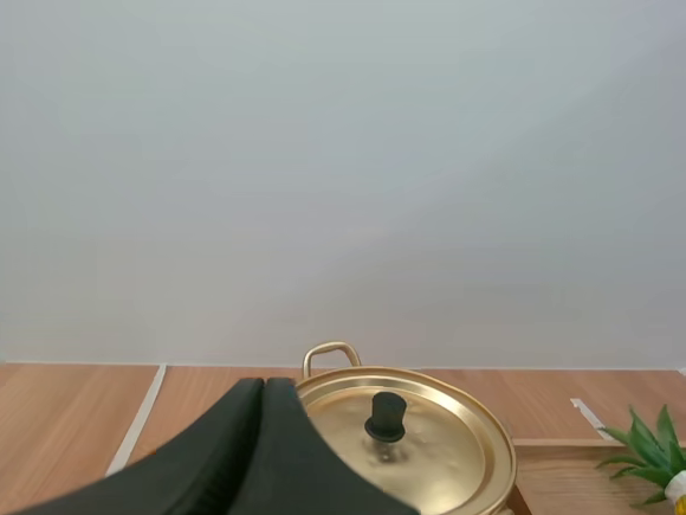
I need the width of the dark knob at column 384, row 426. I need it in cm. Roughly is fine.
Close to 2 cm.
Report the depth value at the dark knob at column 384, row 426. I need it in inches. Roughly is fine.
Somewhere near 12 in.
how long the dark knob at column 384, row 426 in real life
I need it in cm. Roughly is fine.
around 3 cm
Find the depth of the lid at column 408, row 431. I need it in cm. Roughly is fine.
It's 32 cm away.
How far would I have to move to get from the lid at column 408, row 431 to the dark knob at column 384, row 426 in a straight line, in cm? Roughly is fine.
2 cm
